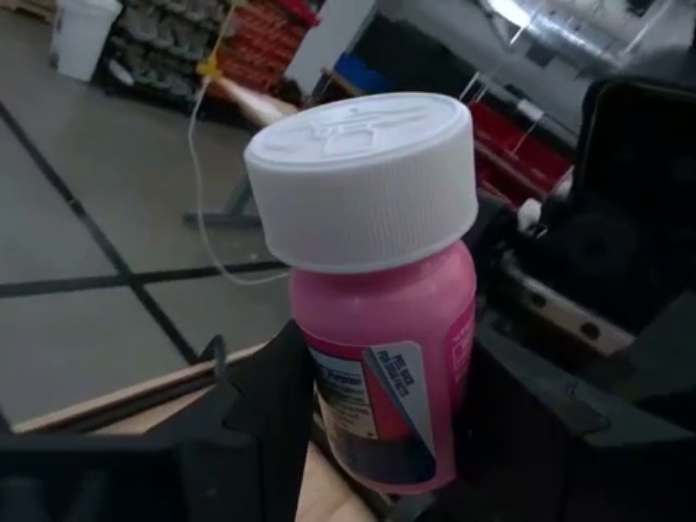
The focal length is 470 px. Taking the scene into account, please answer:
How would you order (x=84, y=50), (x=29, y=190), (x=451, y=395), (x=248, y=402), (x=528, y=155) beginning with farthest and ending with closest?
(x=528, y=155) → (x=84, y=50) → (x=29, y=190) → (x=451, y=395) → (x=248, y=402)

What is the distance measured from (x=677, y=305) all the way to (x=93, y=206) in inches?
104.00

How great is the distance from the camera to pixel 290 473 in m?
0.080

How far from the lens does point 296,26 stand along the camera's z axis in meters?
4.480

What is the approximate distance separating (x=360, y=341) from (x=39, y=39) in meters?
4.637

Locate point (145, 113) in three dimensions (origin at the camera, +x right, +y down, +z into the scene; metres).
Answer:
(-1.613, -1.173, 3.733)

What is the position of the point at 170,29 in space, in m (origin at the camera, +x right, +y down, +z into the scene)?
(-1.406, -1.829, 3.703)

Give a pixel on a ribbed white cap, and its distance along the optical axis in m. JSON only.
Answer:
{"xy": [370, 203], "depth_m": 0.068}

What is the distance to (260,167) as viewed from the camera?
7.3 centimetres

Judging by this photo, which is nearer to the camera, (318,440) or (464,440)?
(464,440)

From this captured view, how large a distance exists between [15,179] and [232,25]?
2.612 m

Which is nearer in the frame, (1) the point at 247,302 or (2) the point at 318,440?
(2) the point at 318,440

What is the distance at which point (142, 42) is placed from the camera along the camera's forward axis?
3632 millimetres

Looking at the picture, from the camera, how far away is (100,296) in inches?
75.17

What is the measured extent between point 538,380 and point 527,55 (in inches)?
199.60

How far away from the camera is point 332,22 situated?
4.730 m

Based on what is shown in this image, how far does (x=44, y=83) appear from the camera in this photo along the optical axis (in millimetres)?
3121

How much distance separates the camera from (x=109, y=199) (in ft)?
8.181
